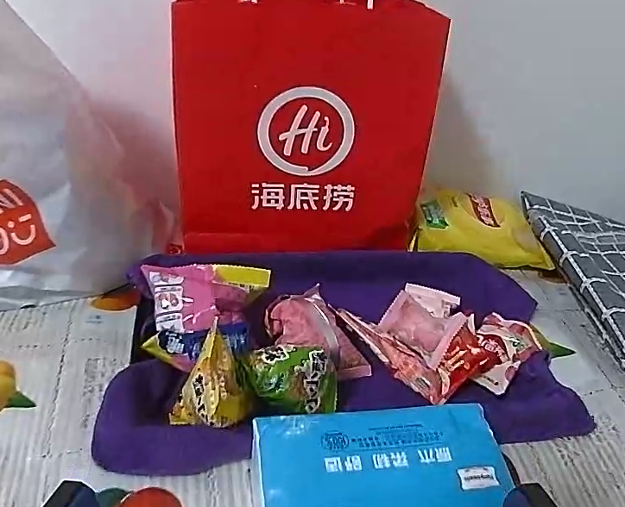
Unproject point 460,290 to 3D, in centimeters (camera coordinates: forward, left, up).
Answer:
(51.7, -14.8, -3.4)

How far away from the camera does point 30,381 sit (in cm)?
38.9

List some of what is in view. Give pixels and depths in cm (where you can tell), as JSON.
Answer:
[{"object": "snack packets", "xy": [312, 335]}, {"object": "blue tissue pack", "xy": [376, 483], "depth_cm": 27.7}, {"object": "purple towel", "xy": [527, 412], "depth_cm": 36.4}]

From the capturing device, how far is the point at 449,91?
59.5 cm

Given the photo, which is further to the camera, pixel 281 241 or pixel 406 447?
pixel 281 241

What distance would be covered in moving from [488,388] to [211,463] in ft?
0.73

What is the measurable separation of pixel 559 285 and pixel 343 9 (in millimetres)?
382

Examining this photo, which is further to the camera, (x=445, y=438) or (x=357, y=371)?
(x=357, y=371)

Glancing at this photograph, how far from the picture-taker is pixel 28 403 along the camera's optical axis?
1.216 feet

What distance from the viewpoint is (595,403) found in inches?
16.42

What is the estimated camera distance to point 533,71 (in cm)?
59.6

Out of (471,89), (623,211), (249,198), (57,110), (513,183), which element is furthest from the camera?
(623,211)

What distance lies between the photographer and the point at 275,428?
0.30m

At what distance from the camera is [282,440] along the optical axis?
0.979ft

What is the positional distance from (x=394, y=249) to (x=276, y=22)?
0.25 m

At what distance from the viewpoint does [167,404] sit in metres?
0.38

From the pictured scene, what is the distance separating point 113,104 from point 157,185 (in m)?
0.11

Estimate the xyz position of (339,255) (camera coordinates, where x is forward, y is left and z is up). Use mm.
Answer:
(512, -26, -2)
